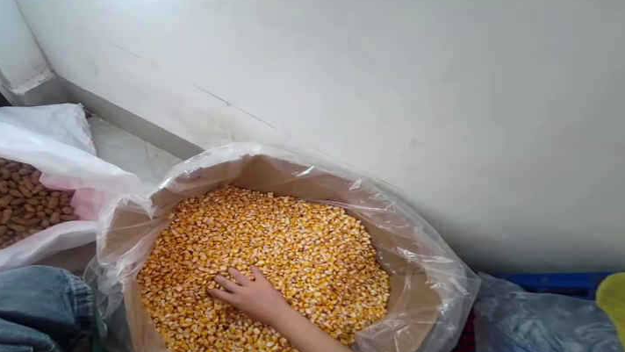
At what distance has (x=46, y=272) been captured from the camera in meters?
0.262

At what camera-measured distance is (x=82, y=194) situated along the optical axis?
0.411 m

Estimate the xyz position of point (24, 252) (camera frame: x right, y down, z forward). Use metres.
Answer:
(-0.411, 0.139, 0.289)

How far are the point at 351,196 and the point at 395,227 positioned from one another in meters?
0.097

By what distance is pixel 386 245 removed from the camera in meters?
0.531

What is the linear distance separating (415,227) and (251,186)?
29.5cm

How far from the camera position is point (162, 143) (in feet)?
2.171

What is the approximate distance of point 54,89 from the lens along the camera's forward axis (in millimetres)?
556

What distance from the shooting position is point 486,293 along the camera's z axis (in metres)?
0.494

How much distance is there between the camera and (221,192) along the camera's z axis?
50.9cm

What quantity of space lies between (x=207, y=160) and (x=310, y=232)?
248 mm

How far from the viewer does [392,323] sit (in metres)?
0.406

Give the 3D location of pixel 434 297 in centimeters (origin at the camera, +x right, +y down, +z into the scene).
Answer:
(17.4, 23.9, 44.2)

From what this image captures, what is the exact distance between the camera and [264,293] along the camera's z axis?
392 millimetres

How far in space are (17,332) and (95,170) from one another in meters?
0.288

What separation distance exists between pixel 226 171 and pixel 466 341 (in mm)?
554

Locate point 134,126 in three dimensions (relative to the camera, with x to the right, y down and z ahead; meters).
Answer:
(-0.439, -0.173, 0.635)
